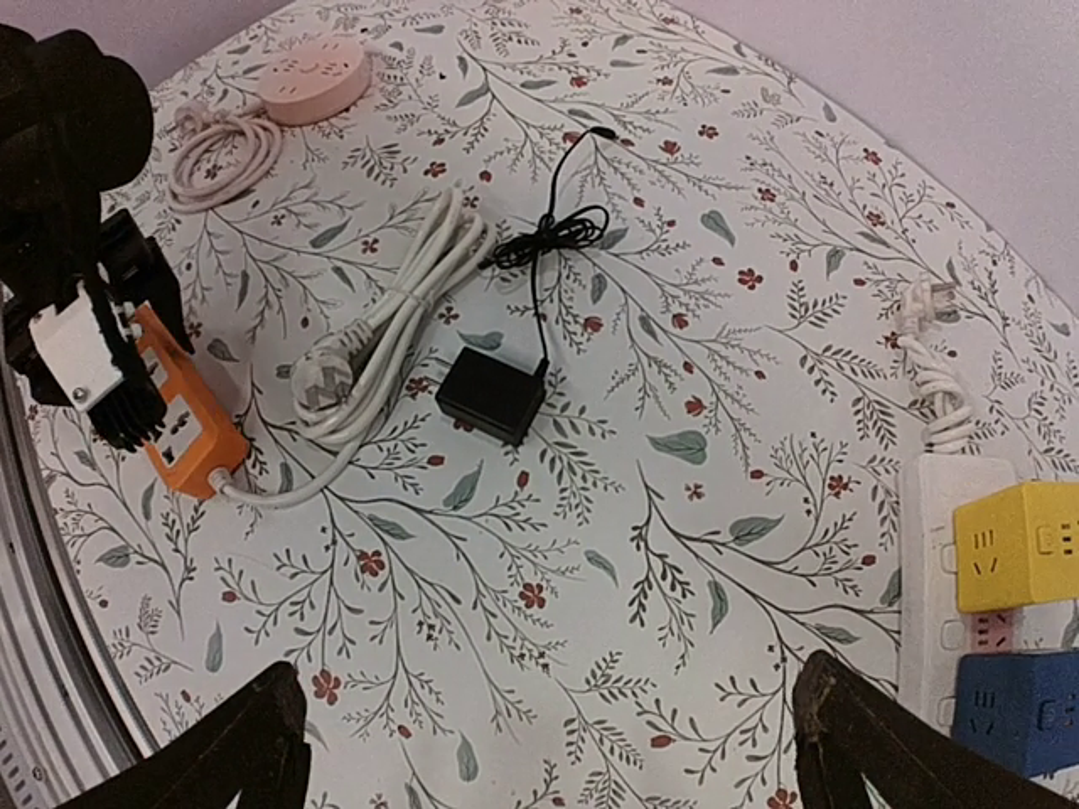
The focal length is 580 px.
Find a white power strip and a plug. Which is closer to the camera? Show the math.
White power strip: pixel (938, 484), depth ≈ 26.6 cm
Plug: pixel (489, 395), depth ≈ 30.2 cm
Compare the depths: 26.6 < 30.2
Closer to the camera: white power strip
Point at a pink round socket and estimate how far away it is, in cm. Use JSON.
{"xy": [324, 75], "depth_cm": 41.1}
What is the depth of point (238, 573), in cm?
28.9
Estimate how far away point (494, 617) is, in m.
0.280
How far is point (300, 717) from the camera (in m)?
0.092
